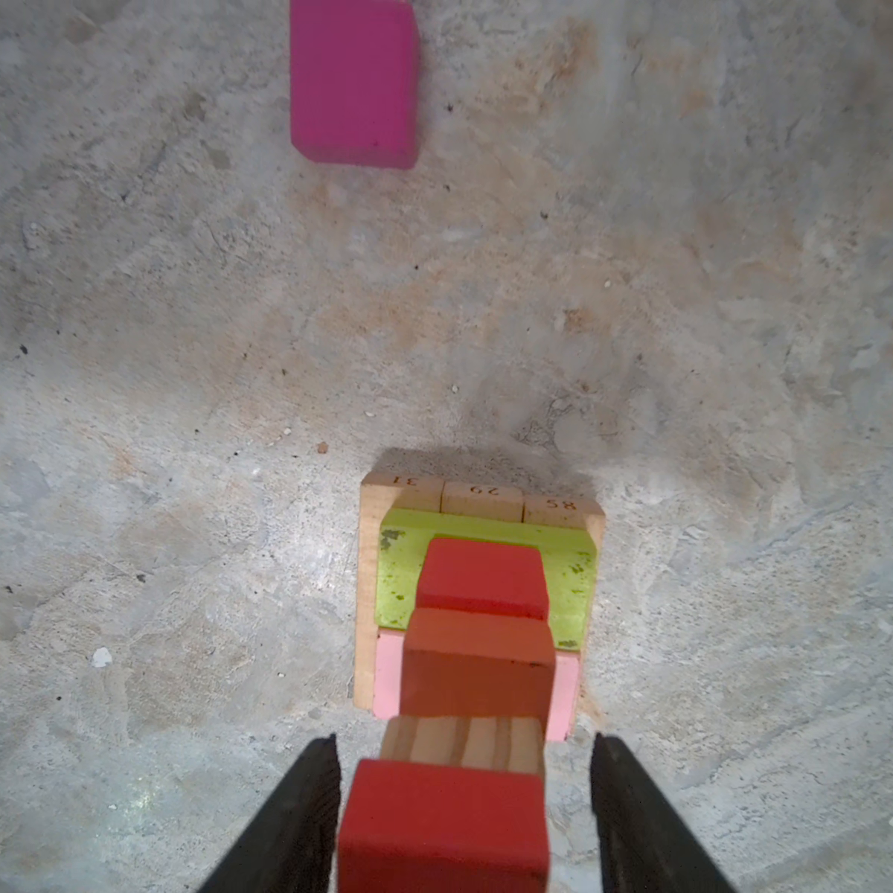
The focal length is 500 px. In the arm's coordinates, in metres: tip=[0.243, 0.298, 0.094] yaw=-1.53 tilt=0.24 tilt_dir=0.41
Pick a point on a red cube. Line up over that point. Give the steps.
Red cube: pixel (443, 827)
Where the gripper would land: (478, 578)
Offset right in the picture ≈ -0.001 m
Offset up in the picture ≈ 0.008 m (as if seen from straight overhead; perspective puts the point's pixel below the landing spot)
Picture right, in the arm's axes = (cos(yaw), sin(yaw)) = (cos(-1.53), sin(-1.53)) = (0.041, -0.999)
Picture up, in the arm's axes = (-sin(yaw), cos(yaw)) = (0.999, 0.041)
Move = offset right × picture right + offset up × picture up = -0.001 × (0.041, -0.999) + 0.008 × (0.999, 0.041) = (0.008, 0.001) m
Target = tip + move = (0.243, 0.298) + (0.008, 0.001) = (0.251, 0.299) m
Length of the move = √(0.008² + 0.001²) = 0.008 m
Lined up to begin with (within 0.02 m)? 0.008 < 0.02, so yes
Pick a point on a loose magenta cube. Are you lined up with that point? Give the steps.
Loose magenta cube: pixel (353, 80)
Where the gripper would land: (478, 578)
Offset right in the picture ≈ -0.031 m
Offset up in the picture ≈ 0.131 m
Picture right, in the arm's axes = (cos(yaw), sin(yaw)) = (cos(-1.53), sin(-1.53)) = (0.041, -0.999)
Picture up, in the arm's axes = (-sin(yaw), cos(yaw)) = (0.999, 0.041)
Move = offset right × picture right + offset up × picture up = -0.031 × (0.041, -0.999) + 0.131 × (0.999, 0.041) = (0.130, 0.036) m
Target = tip + move = (0.243, 0.298) + (0.130, 0.036) = (0.373, 0.334) m
Length of the move = √(0.130² + 0.036²) = 0.135 m
Lined up (within 0.02 m)? 0.135 ≥ 0.02, so no
